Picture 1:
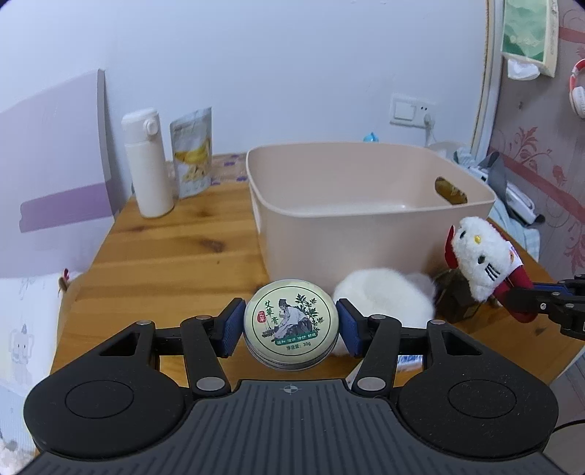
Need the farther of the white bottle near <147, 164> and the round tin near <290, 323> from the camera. the white bottle
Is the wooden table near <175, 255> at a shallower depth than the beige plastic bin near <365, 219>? nope
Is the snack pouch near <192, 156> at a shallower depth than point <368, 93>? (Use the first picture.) yep
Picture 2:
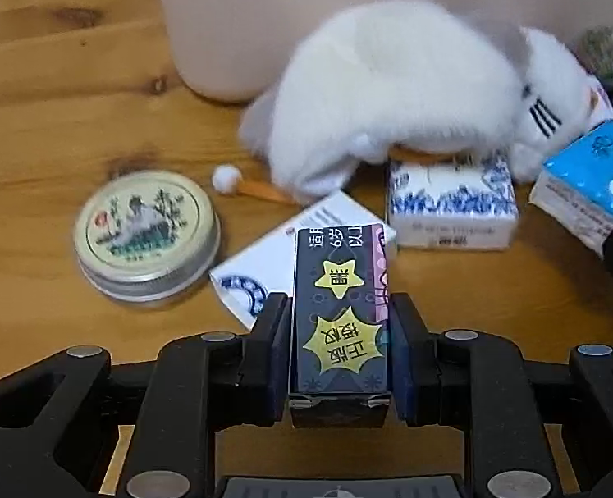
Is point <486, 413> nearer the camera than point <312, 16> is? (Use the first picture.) yep
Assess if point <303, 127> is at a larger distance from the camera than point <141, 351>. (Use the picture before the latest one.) yep
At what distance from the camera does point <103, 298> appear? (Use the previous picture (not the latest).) 28.0 cm
